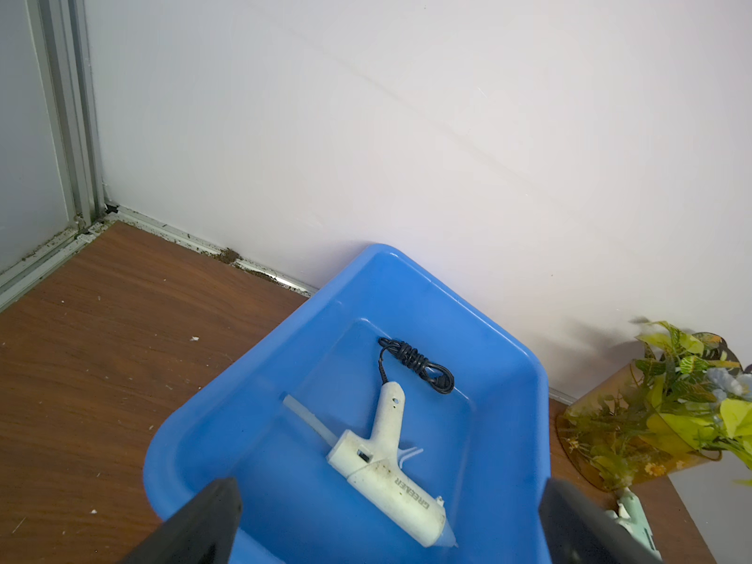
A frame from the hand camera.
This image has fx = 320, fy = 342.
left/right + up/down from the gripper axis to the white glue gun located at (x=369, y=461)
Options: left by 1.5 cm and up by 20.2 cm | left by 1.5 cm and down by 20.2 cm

left by 1.5 cm and down by 20.2 cm

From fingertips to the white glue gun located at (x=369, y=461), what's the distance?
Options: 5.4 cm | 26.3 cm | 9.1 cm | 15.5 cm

26.3 cm

